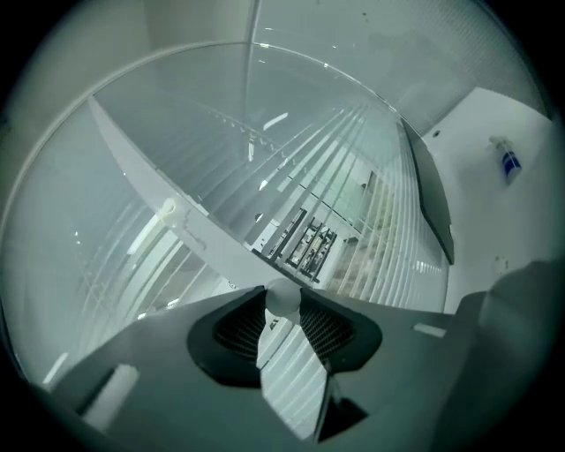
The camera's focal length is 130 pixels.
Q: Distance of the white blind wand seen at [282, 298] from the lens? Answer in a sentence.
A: The z-distance from the camera to the white blind wand seen at [282, 298] is 98mm.
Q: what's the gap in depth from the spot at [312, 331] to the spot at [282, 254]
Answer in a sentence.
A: Taking the spot at [312, 331] as the reference, the spot at [282, 254] is farther away by 66mm.
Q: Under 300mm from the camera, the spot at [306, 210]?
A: yes
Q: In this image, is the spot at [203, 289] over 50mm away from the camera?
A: yes
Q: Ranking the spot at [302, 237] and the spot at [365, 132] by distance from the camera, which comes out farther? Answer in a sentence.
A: Of the spot at [302, 237] and the spot at [365, 132], the more distant from the viewpoint is the spot at [365, 132].
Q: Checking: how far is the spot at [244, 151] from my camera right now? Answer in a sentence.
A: The spot at [244, 151] appears at a camera distance of 179mm.
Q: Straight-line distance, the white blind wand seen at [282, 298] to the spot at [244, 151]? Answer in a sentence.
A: The actual distance between the white blind wand seen at [282, 298] and the spot at [244, 151] is close to 194mm.
